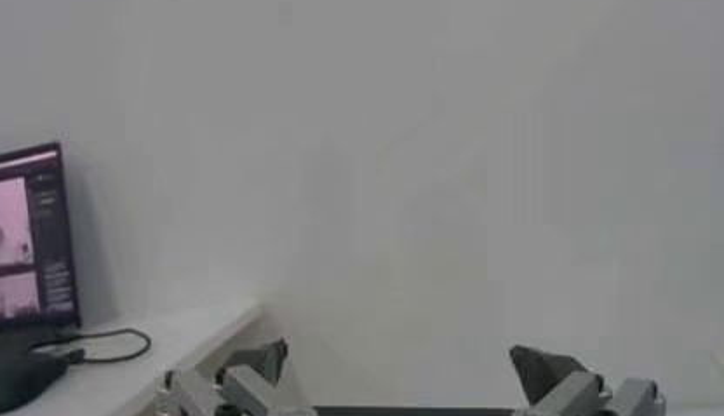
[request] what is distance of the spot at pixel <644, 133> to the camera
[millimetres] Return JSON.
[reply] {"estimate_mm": 630}
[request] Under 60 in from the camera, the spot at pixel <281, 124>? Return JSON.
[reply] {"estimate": true}
